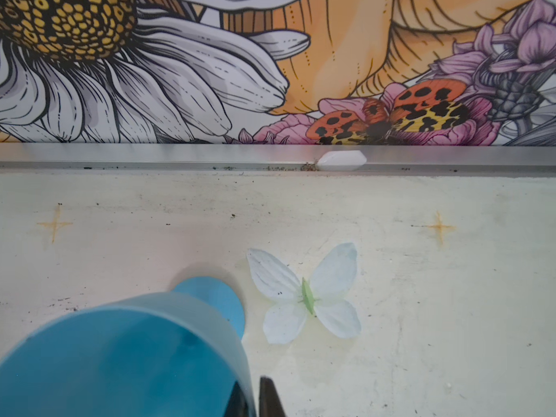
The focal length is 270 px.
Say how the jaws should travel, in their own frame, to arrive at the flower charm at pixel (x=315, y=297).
Right 2.4 inches, down 2.8 inches and forward 5.5 inches
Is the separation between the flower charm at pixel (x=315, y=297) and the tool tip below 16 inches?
Yes
